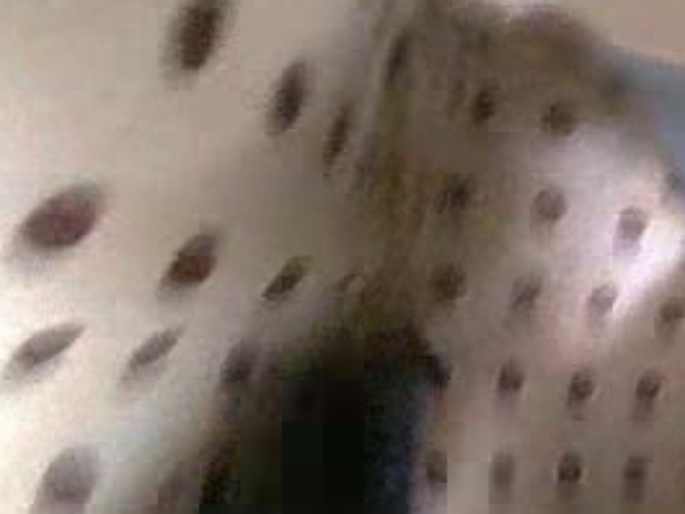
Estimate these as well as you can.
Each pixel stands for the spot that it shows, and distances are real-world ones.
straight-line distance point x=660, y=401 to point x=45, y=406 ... 3 inches
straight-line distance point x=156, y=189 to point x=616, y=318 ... 2 inches
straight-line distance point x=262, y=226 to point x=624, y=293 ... 2 inches
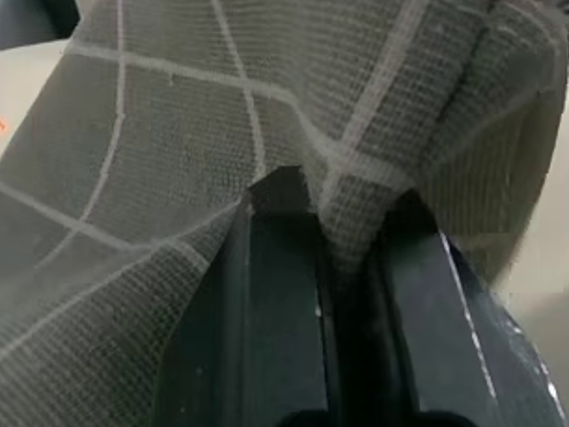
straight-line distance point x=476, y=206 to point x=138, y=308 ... 2 inches
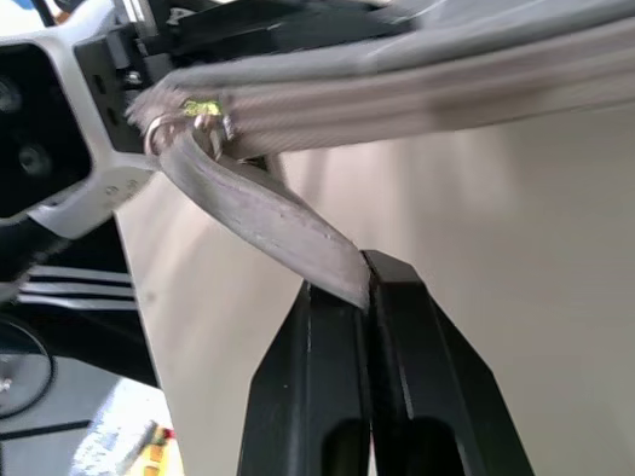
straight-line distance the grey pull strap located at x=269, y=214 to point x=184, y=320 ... 8 inches
